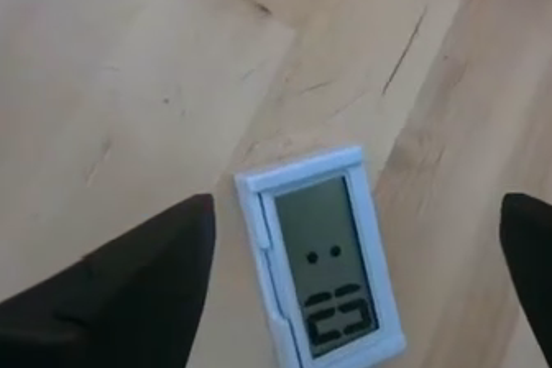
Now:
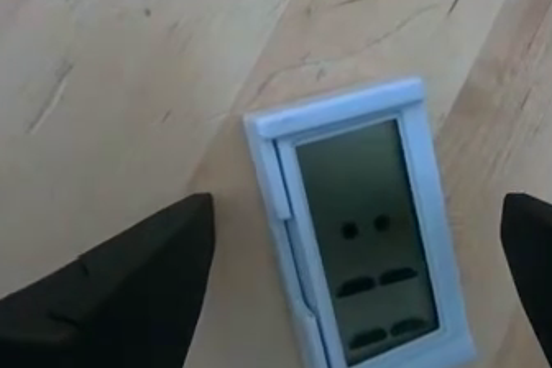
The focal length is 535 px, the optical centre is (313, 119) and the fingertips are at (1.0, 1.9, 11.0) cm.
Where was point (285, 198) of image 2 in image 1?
[266, 234]
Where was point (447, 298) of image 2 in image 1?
[384, 306]
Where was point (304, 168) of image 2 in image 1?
[280, 212]
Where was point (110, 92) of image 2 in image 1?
[140, 159]
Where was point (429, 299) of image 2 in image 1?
[371, 307]
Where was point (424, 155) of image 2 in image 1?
[365, 201]
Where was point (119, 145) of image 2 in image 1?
[146, 196]
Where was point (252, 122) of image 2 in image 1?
[242, 180]
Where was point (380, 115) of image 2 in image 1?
[333, 173]
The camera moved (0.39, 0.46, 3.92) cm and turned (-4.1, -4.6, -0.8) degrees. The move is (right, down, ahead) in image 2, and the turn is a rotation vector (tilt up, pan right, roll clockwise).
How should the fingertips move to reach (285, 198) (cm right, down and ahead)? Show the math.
In image 1: (266, 234)
Lens distortion: small
Without the rotation = (266, 234) rotated by (4.1, 4.6, 0.8) degrees = (308, 194)
Disparity in x = 308 − 285 = 23 px
Pixels from centre = 308 − 313 = -5 px
Depth = (focal length × move right − pixels from centre × move ahead) ÷ disparity = (535 × 0.39 − (-5) × 3.92) ÷ 23 = (208.65 − (-19.6)) ÷ 23 = 228.25 ÷ 23 = 9.9 cm
Right of the camera = (x − centre x) × depth ÷ focal length = (285 − 313) × 9.9 ÷ 535 = -0.5 cm
Down from the camera = (y − centre y) × depth ÷ focal length = (198 − 119) × 9.9 ÷ 535 = 1.5 cm
Offset = (right, down, depth) − fingertips = (-0.5, 1.5, 9.9) − (1.0, 1.9, 11.0) = (-1.5, -0.4, -1.1) cm
Between the fingers? yes
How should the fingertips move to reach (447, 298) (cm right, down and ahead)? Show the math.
In image 1: (384, 306)
Lens distortion: small
Without the rotation = (384, 306) rotated by (4.1, 4.6, 0.8) degrees = (424, 267)
Disparity in y = 267 − 298 = -31 px
Pixels from centre = 267 − 119 = 148 px
Depth = (focal length × move down − pixels from centre × move ahead) ÷ disparity = (535 × 0.46 − 148 × 3.92) ÷ (-31) = (246.1 − 580.16) ÷ (-31) = -334.06 ÷ (-31) = 10.8 cm
Right of the camera = (x − centre x) × depth ÷ focal length = (447 − 313) × 10.8 ÷ 535 = 2.7 cm
Down from the camera = (y − centre y) × depth ÷ focal length = (298 − 119) × 10.8 ÷ 535 = 3.6 cm
Offset = (right, down, depth) − fingertips = (2.7, 3.6, 10.8) − (1.0, 1.9, 11.0) = (1.7, 1.7, -0.2) cm
Between the fingers? maybe
